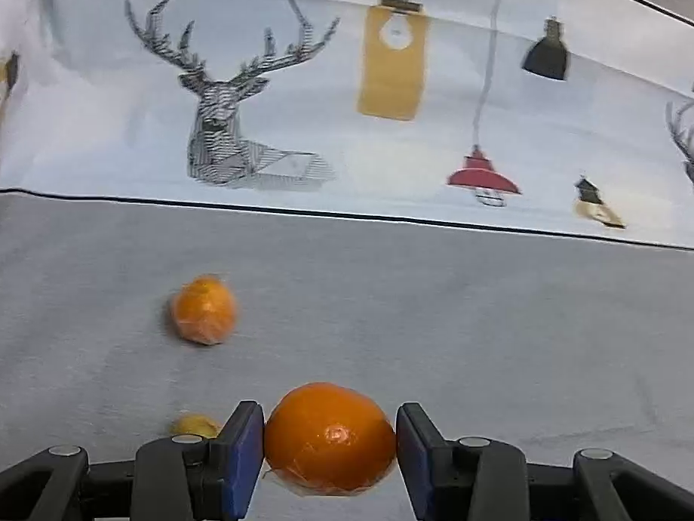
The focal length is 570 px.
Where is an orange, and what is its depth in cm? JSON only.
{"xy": [331, 441], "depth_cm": 14.2}
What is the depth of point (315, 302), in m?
0.38
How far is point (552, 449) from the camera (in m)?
0.34
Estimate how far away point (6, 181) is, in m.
0.38
